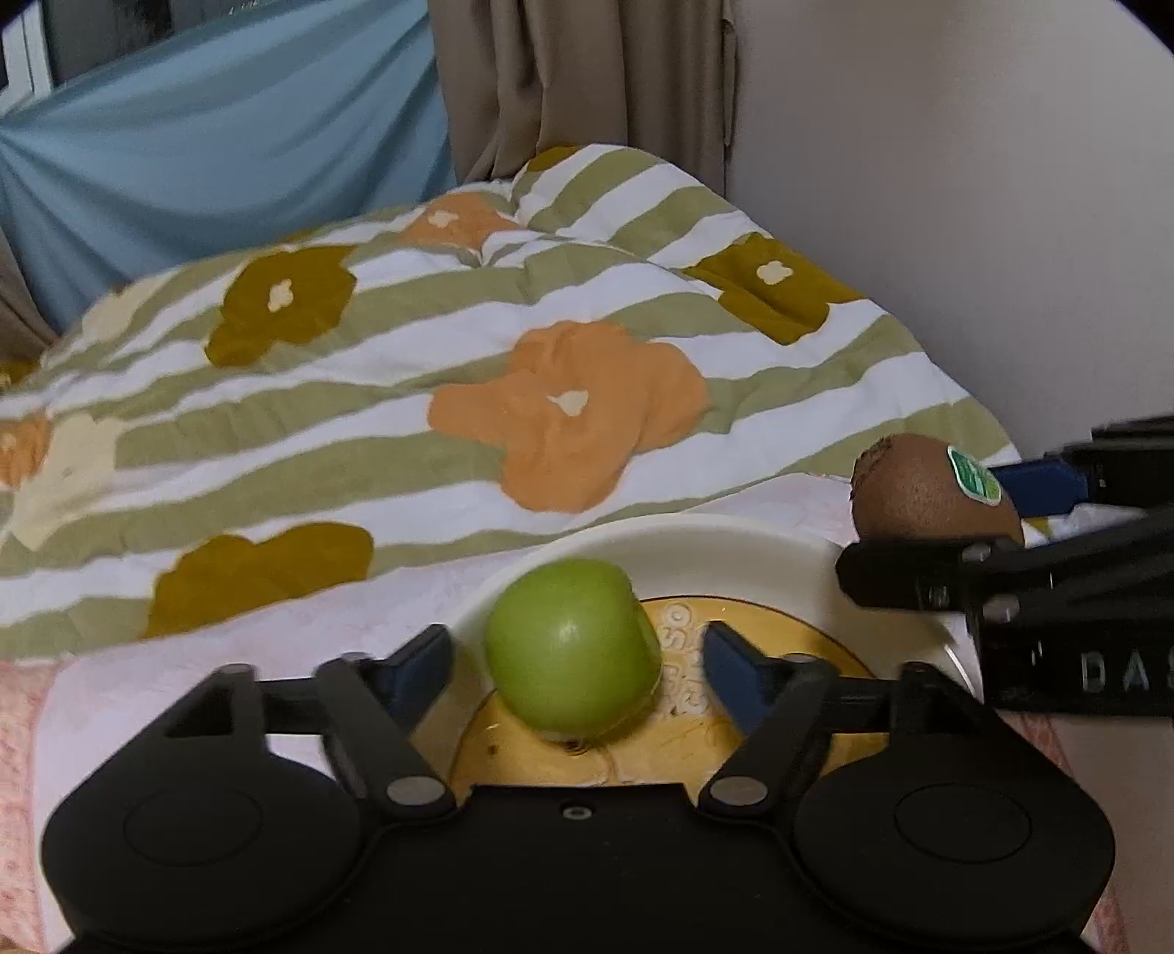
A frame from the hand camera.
The green apple has a width of 46 millimeters.
Between the striped flowered quilt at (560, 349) and the brown kiwi, the more distant from the lens is the striped flowered quilt.
The green apple lies at roughly 137 millimeters from the camera.
